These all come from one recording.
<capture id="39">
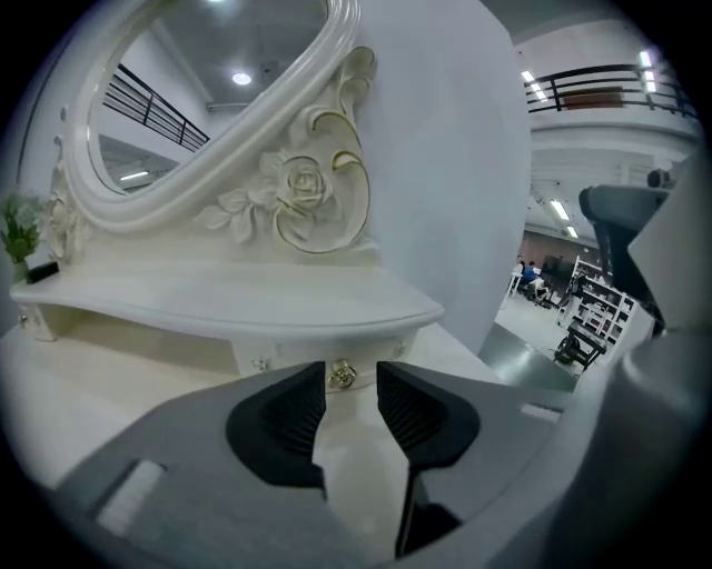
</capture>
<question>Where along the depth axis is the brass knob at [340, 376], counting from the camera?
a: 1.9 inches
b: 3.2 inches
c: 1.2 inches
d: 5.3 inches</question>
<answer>d</answer>
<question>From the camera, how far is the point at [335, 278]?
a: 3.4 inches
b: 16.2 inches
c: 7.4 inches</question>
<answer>c</answer>
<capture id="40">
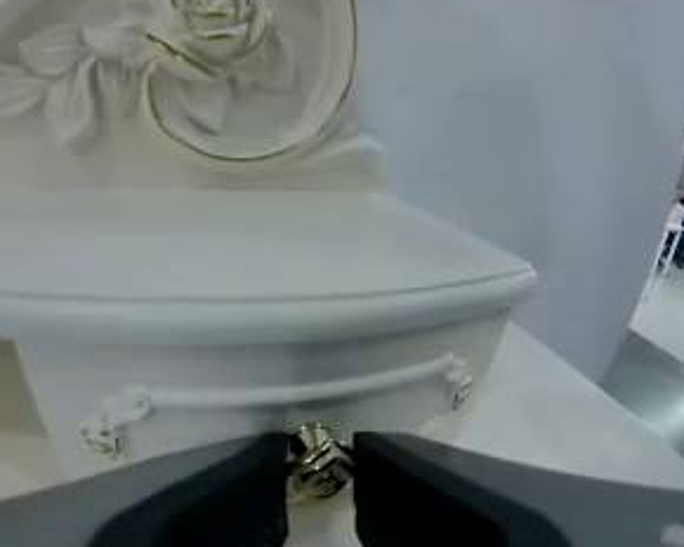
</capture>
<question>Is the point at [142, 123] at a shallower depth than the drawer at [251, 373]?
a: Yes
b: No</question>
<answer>b</answer>
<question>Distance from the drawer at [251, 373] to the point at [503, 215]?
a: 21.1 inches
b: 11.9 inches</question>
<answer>b</answer>
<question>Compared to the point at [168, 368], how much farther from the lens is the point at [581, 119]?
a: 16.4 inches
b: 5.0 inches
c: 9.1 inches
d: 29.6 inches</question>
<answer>c</answer>
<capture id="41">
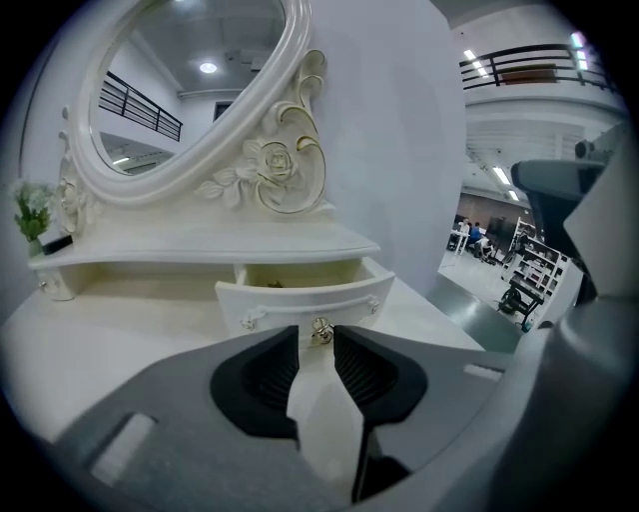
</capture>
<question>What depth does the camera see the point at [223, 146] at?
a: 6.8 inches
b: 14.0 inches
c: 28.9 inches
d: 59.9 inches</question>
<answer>a</answer>
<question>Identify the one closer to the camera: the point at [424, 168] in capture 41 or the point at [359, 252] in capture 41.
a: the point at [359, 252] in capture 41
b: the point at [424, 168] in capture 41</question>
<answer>a</answer>
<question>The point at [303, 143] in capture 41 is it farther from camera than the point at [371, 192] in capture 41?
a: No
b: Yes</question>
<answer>a</answer>
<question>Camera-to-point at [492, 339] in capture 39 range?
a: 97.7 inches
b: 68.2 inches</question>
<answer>b</answer>
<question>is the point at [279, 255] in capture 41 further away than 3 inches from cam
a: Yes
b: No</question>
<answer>a</answer>
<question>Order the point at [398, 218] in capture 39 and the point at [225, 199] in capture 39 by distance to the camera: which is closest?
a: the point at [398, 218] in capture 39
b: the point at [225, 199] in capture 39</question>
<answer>b</answer>
